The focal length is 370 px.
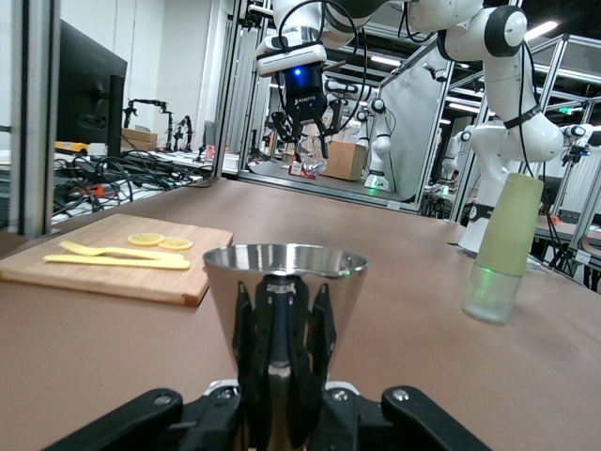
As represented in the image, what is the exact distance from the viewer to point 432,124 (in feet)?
7.735

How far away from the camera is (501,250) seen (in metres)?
0.552

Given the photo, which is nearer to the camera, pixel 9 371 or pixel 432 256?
pixel 9 371

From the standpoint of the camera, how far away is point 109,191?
0.962 meters

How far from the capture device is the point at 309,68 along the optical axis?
1.926 feet

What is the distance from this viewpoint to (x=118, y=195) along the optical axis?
968 mm

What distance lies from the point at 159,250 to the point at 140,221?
0.186m

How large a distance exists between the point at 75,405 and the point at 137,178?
41.04 inches

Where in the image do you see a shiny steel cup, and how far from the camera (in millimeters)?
(285, 324), 85 millimeters

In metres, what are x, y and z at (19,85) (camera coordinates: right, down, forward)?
(-0.390, -0.196, 0.495)

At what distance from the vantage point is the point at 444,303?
0.626 metres

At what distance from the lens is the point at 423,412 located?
98mm

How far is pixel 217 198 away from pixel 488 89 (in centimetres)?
84.7

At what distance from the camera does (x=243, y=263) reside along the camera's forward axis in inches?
4.43

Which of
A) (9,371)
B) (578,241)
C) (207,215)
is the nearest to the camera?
(9,371)

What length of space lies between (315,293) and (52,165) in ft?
2.007

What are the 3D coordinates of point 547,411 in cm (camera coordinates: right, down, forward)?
(24.8, 18.5, 36.7)

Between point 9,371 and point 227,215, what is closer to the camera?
point 9,371
